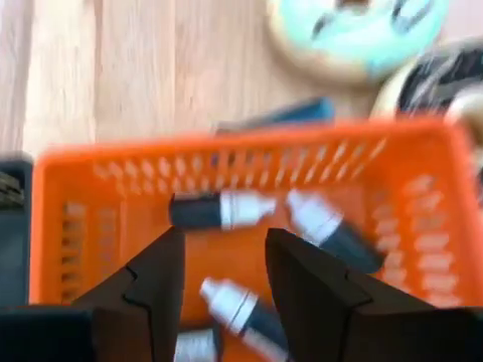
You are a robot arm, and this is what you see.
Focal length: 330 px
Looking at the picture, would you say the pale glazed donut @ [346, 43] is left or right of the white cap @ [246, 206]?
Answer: right
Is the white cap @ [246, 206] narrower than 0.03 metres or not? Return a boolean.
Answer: true
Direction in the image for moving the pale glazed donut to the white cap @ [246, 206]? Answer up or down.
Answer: down
